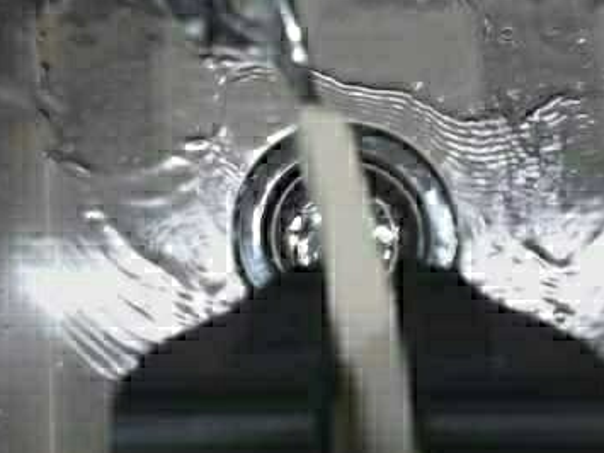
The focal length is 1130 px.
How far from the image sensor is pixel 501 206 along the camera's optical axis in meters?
0.54

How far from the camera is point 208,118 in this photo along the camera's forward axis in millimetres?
520

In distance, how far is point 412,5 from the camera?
0.53 meters

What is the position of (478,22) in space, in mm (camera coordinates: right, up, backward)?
(83, 96, -526)

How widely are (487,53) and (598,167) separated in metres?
0.07

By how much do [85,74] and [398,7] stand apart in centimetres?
15.5

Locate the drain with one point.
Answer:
(414, 217)

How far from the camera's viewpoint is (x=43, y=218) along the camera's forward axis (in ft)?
1.82

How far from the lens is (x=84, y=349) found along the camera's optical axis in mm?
554

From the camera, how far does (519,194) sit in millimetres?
537

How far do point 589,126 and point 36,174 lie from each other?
0.26 m

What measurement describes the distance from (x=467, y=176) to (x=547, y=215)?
0.04 meters

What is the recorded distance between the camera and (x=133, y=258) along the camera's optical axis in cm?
55.9

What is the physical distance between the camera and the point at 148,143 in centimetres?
51.6

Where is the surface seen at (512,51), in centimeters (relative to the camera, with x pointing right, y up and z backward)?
(9.8, 8.2, -52.1)
